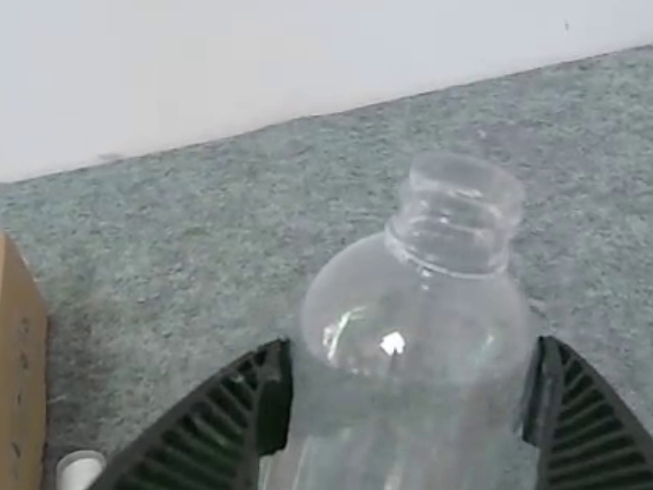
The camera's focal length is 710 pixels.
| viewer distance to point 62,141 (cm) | 46.6 |
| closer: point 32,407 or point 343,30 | point 32,407 |
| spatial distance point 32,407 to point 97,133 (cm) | 21.1 |
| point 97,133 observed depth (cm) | 46.7 |
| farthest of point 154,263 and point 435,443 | point 154,263 |
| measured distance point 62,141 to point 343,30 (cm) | 19.1 |
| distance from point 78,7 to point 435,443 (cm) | 37.1 |
